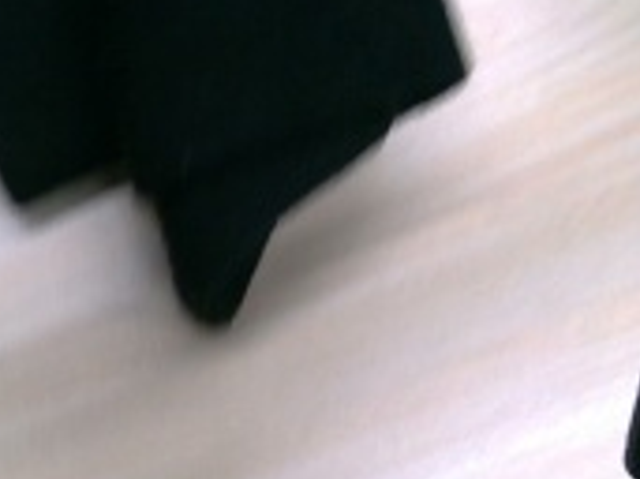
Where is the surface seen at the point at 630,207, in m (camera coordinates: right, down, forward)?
(0.070, -0.007, 0.201)

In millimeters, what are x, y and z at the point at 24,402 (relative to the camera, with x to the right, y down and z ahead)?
(-62, 34, 162)

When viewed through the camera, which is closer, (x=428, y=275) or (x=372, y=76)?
(x=372, y=76)

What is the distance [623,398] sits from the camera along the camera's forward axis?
19.2 cm

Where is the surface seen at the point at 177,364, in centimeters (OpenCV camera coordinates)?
(-3.1, 2.7, 17.1)

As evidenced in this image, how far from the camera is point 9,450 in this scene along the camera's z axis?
0.521 ft

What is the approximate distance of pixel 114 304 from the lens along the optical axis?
170 millimetres

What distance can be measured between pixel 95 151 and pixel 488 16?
0.319 feet

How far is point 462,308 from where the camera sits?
18.8 centimetres

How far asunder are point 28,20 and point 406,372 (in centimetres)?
11.3

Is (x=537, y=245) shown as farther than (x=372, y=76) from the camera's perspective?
Yes

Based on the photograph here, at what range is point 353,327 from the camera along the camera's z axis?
18.1 centimetres

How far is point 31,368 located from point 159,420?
0.03m

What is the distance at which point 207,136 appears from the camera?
0.16 metres

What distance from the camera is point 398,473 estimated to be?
6.96 inches

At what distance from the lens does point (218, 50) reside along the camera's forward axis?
0.521 feet

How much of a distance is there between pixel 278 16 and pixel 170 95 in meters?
0.03

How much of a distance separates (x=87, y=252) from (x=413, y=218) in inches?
2.87

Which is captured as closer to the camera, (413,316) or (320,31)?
(320,31)

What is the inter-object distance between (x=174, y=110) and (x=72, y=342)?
0.05 m

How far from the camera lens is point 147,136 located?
0.16 meters
